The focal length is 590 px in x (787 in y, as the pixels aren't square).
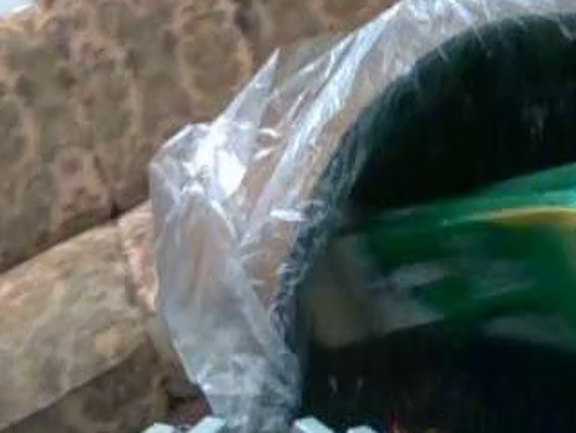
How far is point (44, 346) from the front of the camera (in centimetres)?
123.8

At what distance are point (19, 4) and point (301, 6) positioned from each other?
0.932m

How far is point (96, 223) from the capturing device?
1.705 meters

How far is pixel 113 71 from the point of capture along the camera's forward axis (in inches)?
67.61

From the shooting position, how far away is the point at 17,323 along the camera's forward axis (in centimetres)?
134.9

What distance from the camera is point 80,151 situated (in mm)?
1691

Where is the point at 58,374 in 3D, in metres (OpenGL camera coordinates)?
(-0.484, -0.249, -1.192)

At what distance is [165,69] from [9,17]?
47.2 cm

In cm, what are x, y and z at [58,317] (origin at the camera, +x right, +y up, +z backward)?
(-53.3, -17.6, -131.3)

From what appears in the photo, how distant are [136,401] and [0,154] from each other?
2.498 ft

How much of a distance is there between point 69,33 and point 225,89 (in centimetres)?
48.3

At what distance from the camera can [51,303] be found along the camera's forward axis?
137.5 cm

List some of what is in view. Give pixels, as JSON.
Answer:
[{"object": "clear bag liner", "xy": [238, 218]}]

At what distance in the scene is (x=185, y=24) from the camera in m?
1.779

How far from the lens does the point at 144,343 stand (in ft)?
4.071
